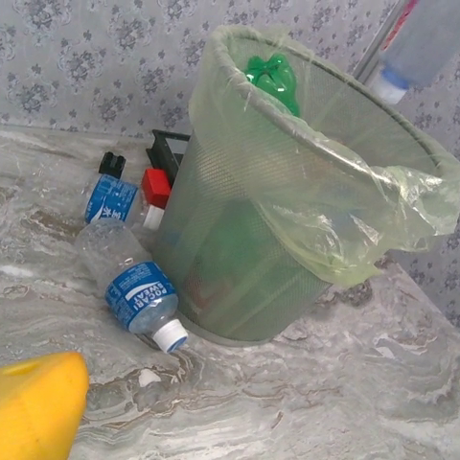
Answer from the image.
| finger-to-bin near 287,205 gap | 0.204 meters. |
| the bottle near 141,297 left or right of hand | Left. |
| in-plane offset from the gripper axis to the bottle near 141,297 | 0.131 meters to the left / 0.150 meters down. |
